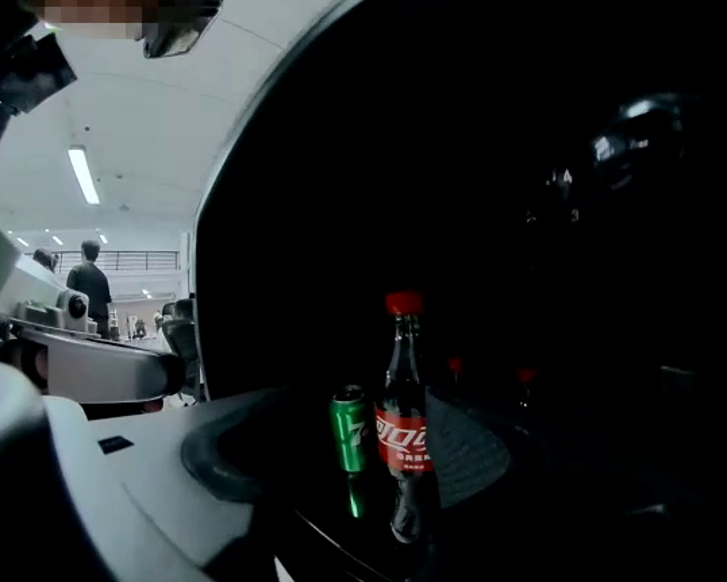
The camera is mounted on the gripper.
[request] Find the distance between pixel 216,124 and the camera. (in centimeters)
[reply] 143.2 cm
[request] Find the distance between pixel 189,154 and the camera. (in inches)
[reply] 65.1 in
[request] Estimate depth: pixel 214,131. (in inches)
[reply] 59.1 in
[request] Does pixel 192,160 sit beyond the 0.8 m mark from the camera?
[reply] yep
